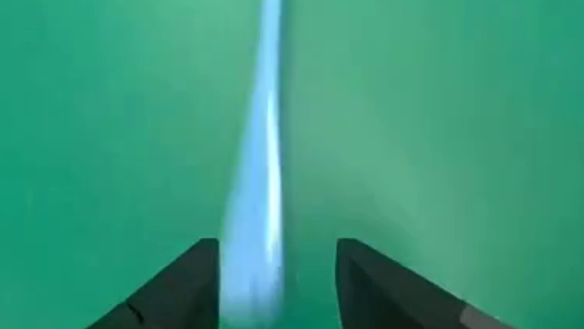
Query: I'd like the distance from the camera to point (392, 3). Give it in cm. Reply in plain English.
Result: Point (392, 3) appears at a camera distance of 17.5 centimeters.
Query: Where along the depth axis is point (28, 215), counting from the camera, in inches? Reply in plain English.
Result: Seen from the camera, point (28, 215) lies at a depth of 6.9 inches.
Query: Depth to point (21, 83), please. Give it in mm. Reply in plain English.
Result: Along the camera's viewing axis, point (21, 83) is 186 millimeters out.
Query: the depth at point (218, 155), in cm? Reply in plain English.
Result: Relative to the camera, point (218, 155) sits at a depth of 17.1 centimeters.
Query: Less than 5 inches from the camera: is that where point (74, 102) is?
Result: No.
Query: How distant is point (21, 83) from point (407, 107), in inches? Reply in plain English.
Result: The real-world distance between point (407, 107) and point (21, 83) is approximately 5.7 inches.
